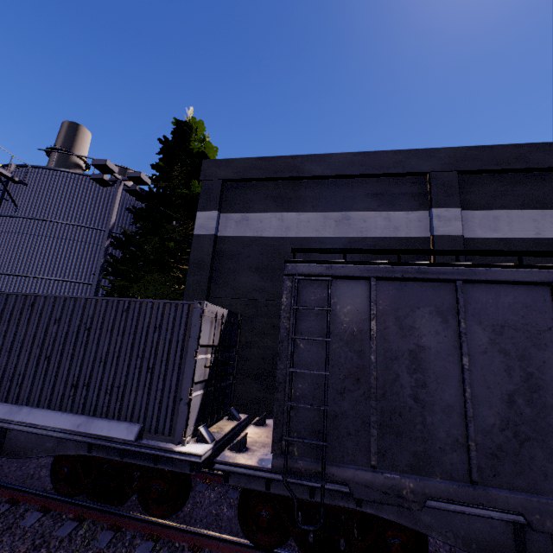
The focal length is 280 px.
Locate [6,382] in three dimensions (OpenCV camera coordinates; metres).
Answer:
(-5.95, 2.33, 6.10)

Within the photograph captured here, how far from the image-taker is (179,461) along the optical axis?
16.1ft

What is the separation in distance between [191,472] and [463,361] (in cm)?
486

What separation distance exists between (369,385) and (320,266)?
2.10 metres

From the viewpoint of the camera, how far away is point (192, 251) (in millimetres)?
11133

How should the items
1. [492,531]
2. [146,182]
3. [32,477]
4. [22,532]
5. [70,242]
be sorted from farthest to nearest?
[70,242] → [146,182] → [32,477] → [22,532] → [492,531]

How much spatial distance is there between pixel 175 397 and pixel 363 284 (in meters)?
4.10

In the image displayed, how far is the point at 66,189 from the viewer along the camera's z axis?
1537 centimetres

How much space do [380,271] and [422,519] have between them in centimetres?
368

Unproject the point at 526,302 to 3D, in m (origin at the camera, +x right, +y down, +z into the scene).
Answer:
(3.88, 0.41, 4.29)

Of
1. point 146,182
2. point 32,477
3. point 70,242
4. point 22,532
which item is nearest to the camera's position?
point 22,532

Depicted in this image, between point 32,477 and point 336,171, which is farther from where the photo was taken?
point 336,171

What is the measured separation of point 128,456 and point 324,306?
179 inches

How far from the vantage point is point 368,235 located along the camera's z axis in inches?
402

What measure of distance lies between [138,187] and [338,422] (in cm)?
1269

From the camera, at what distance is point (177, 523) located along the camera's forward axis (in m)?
5.18

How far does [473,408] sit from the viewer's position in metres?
4.07

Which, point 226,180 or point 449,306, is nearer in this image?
point 449,306

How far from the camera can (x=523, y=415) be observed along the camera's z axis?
3949 mm

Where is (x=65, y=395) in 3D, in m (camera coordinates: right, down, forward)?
(-4.40, 2.47, 5.75)

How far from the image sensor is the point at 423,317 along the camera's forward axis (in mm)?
4496

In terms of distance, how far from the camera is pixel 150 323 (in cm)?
579
